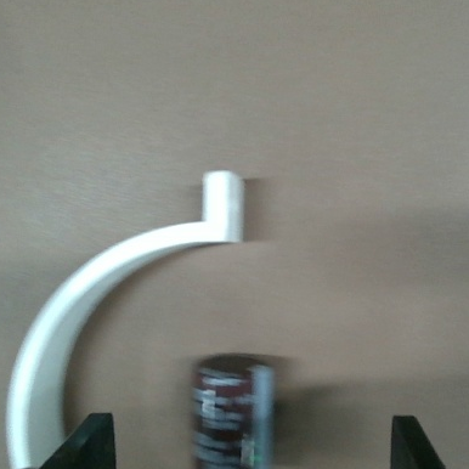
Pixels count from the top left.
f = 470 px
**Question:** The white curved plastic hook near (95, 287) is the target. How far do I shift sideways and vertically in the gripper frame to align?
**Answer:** 2.4 inches left / 2.0 inches up

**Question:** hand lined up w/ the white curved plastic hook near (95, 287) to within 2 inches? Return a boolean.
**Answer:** False

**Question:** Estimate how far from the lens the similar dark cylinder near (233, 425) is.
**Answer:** ~6.6 inches

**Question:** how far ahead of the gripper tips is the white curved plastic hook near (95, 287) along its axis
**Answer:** ~0.7 inches

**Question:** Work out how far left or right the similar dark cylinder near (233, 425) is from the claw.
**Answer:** 0.3 inches left

